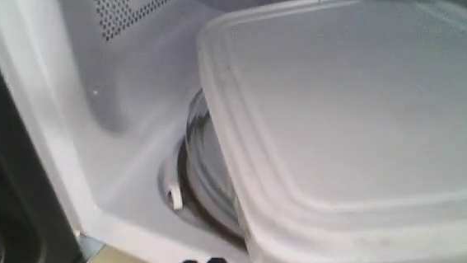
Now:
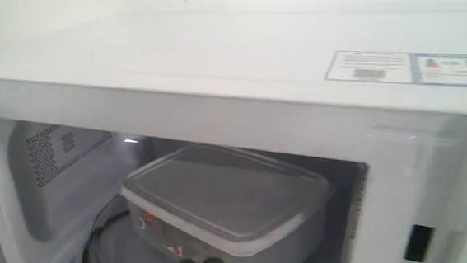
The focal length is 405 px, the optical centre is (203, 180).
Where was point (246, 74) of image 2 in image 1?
out of view
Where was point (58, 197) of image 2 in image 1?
[136, 60]
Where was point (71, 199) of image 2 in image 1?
[154, 68]
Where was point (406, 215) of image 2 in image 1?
out of view
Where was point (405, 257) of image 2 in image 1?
out of view
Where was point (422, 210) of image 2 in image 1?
out of view
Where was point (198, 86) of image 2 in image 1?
out of view
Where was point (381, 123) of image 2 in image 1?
out of view
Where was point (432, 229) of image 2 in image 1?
out of view
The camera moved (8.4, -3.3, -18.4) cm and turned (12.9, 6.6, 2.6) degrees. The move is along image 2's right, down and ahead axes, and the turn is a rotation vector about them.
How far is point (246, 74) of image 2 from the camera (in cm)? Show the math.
In image 1: out of view, so can't triangulate
Depth ~ 24.9 cm
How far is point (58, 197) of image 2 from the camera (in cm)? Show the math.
In image 1: (136, 60)
Lens distortion: small
Without the rotation = (136, 60) rotated by (-12.9, -6.6, -2.6) degrees = (87, 157)
Shift in y = 157 - 197 = -40 px
Pixels from centre = 157 - 180 = -23 px
Depth = (focal length * move down - pixels from centre * move ahead) / shift = (405 * (-3.3) - (-23) * (-18.4)) / (-40) = (-1336.5 - 423.2) / (-40) = -1759.7 / (-40) = 44.0 cm
